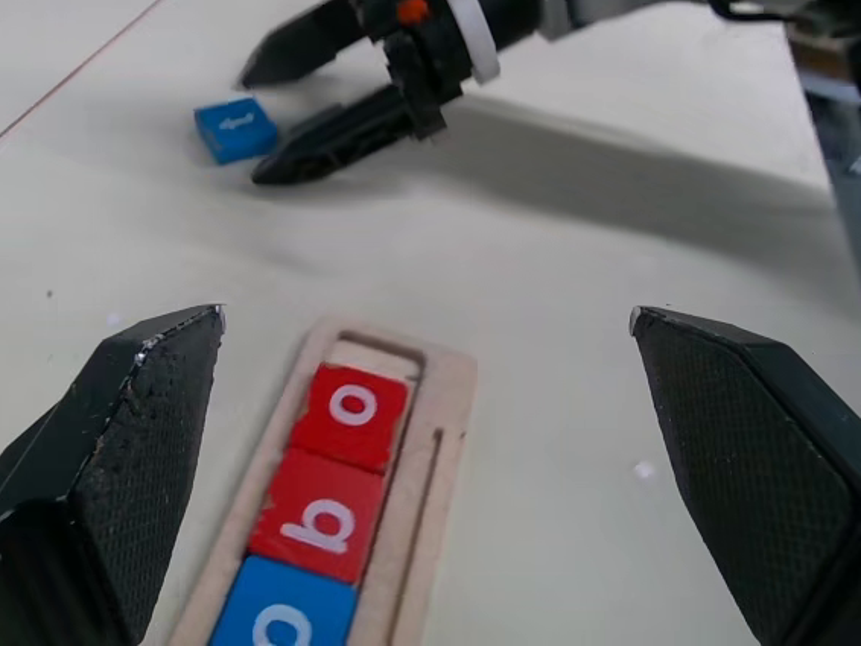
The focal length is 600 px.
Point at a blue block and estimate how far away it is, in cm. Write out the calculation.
Pixel: (238, 129)
Opposite edges: (204, 138), (270, 122)
Span in the image = √((270 - 204)² + (138 - 122)²) = 68 px
True span ≈ 3.0 cm
Depth = focal length × true span / span in the image = 600 × 3.0 / 68 = 26.5 cm
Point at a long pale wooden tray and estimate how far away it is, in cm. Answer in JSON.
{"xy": [437, 373], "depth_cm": 20.0}
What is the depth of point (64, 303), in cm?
20.6
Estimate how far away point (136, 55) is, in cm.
29.7
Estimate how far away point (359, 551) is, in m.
0.162
